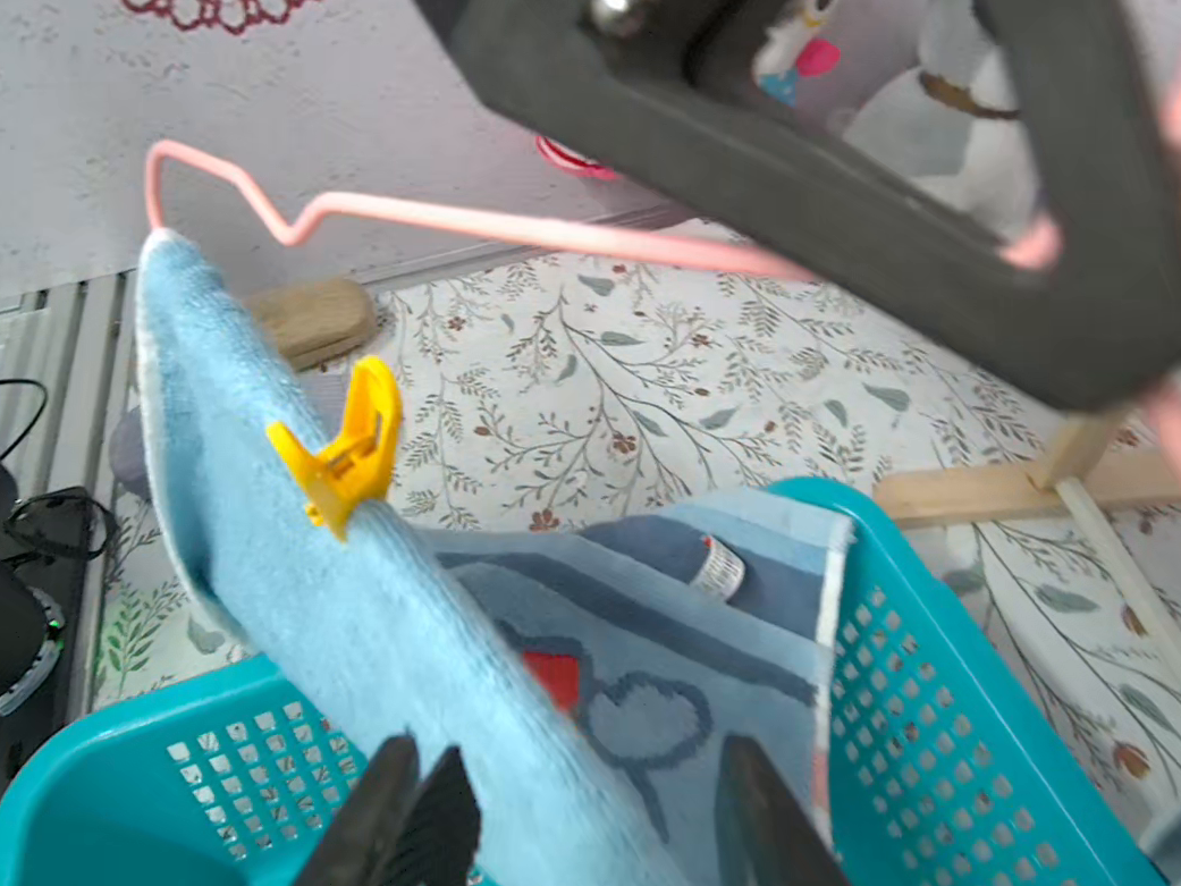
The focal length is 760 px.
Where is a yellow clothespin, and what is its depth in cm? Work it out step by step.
Position in the image: (344, 444)
Edges: (301, 487), (403, 412)
Span in the image = sqrt((403 - 301)^2 + (487 - 412)^2) = 127 px
True span: about 2.6 cm
Distance from the camera = focal length * true span / span in the image = 760 * 2.6 / 127 = 15.6 cm
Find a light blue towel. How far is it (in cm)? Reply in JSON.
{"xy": [407, 626], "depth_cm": 16.3}
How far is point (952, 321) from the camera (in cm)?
8.2
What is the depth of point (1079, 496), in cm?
43.6
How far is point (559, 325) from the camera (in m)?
0.575
